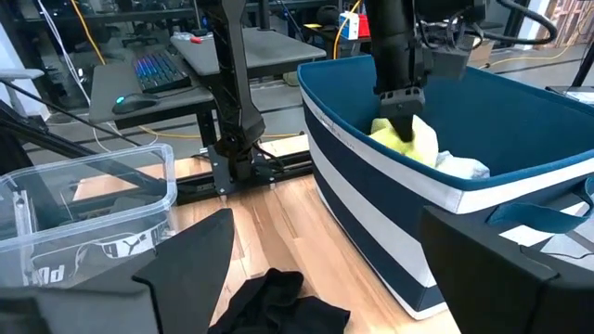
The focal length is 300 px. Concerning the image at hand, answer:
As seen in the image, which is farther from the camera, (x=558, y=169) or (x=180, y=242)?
(x=558, y=169)

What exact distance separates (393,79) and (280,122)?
8.251ft

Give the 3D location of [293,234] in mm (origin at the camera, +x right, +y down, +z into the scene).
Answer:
(-17, 124, 556)

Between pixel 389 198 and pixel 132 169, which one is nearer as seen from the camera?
pixel 389 198

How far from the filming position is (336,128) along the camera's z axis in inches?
15.03

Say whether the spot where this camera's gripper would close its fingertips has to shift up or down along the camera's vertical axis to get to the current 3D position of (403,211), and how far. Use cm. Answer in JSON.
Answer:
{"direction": "down", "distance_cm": 3.1}

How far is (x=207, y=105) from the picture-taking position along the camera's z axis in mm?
965

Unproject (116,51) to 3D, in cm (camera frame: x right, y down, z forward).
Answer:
(-191.8, -118.6, 306.3)

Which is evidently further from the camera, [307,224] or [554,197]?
[307,224]

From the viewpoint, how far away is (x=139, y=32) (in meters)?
3.070

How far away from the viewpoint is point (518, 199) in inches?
11.33

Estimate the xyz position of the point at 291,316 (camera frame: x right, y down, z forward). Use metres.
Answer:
(-0.015, 0.199, 0.398)

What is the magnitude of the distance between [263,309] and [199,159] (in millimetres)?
475

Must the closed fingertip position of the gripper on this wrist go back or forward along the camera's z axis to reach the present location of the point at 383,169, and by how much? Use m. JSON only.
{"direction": "forward", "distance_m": 0.212}

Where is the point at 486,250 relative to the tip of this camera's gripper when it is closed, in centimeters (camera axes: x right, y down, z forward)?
(3.4, 0.2, -3.7)

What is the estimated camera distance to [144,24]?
305.4 centimetres

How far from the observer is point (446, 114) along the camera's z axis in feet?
1.881

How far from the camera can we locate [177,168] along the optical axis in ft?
2.404

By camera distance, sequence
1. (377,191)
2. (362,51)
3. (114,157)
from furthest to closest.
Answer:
(362,51), (114,157), (377,191)

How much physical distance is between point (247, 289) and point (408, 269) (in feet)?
0.738

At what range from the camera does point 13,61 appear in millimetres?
2510

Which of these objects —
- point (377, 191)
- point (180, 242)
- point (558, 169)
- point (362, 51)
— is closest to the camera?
point (180, 242)

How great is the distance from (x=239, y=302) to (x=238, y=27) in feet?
1.394

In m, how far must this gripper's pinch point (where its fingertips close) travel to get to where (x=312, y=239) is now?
0.450

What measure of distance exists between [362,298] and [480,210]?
9.63 inches

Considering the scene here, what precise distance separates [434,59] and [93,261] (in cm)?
54.9

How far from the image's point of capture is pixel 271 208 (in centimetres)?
61.5
